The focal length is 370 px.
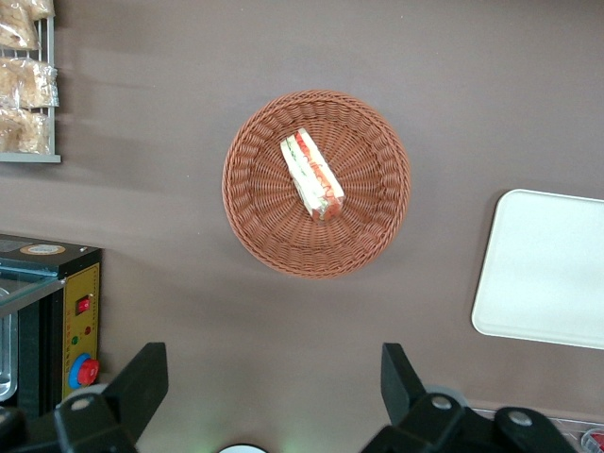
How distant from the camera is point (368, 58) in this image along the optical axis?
1.925ft

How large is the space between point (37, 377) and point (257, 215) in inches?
16.56

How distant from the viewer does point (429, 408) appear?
0.102 meters

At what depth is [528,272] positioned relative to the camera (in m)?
0.645

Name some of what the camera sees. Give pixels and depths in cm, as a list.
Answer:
- basket (255,226): 61.6 cm
- sandwich (312,175): 51.9 cm

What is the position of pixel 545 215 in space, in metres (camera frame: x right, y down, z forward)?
(0.415, -0.027, 0.625)

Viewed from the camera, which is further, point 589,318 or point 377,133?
point 589,318

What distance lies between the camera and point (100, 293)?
26.43 inches

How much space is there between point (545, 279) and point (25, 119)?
914 mm

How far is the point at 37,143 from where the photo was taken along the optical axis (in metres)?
0.585

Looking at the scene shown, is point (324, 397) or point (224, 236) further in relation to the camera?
point (324, 397)

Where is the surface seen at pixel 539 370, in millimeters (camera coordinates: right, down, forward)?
(441, 261, 683)

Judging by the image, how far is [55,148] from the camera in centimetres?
62.3

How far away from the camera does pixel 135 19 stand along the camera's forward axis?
58.3 cm

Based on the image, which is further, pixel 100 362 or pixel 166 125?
pixel 100 362

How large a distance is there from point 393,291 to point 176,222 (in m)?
0.406

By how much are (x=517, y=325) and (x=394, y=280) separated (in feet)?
0.799

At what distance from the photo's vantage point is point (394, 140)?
556mm
